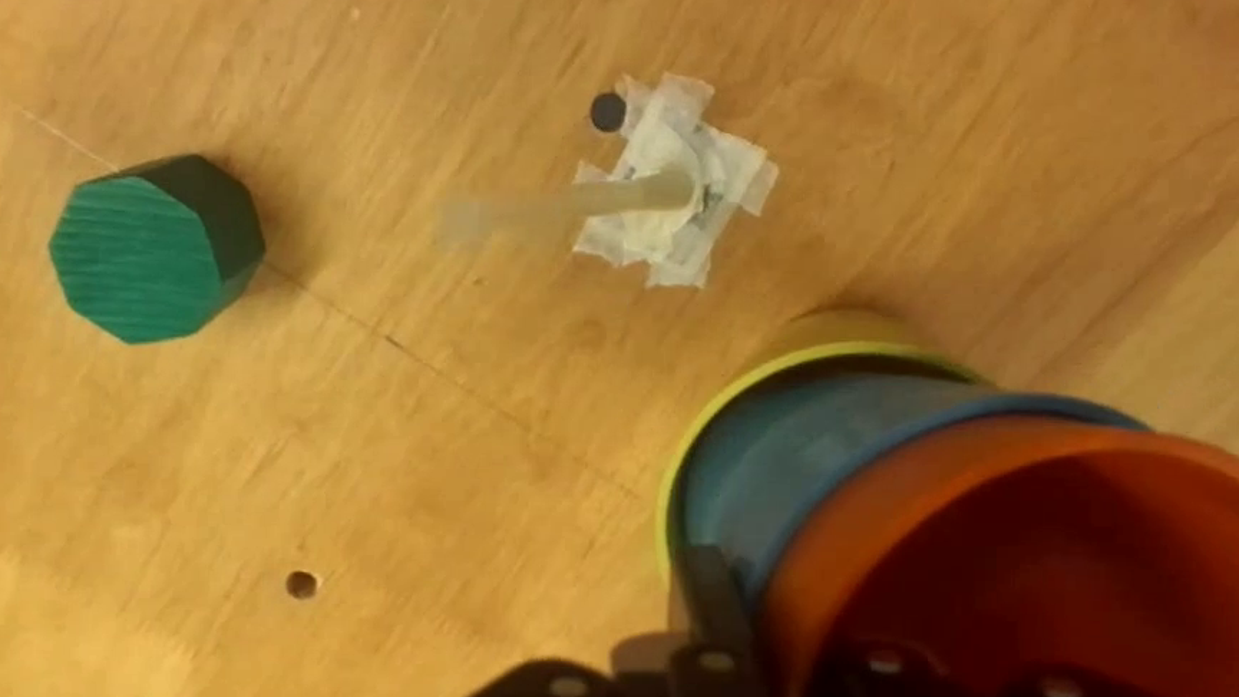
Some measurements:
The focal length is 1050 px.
**With pixel x growing to the right, is the x of the orange-red cup at (1126, 577) minus the x of the dark green block at (144, 253) positive or negative? Return JSON.**
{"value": "positive"}

**If the wrist camera rolled 180 degrees about its lens axis, on which side of the blue cup at (803, 425) would the dark green block at (144, 253) appear, left or right? Return JSON.**
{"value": "right"}

